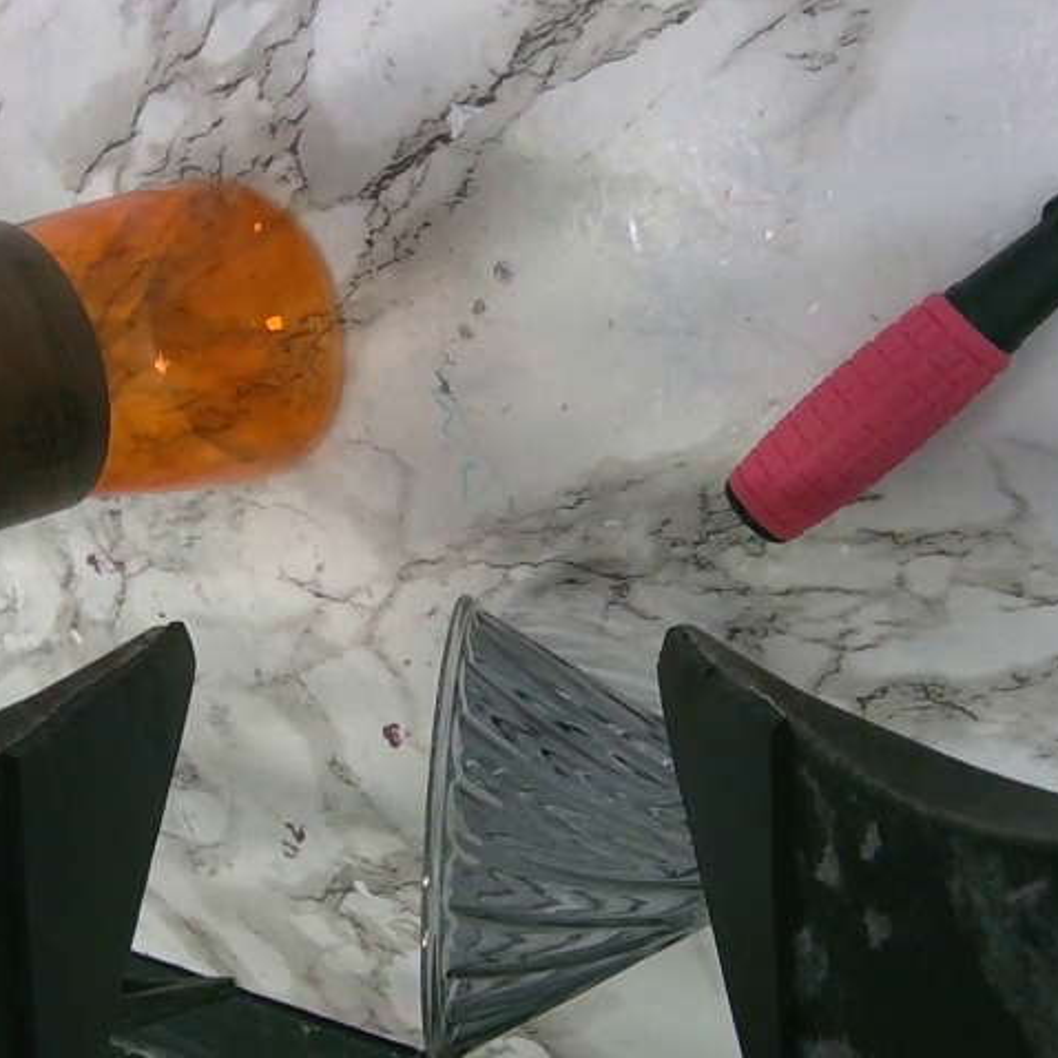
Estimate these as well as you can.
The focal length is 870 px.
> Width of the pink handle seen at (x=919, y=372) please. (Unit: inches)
~0.8 in.
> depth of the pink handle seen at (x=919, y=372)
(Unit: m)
~0.157 m.
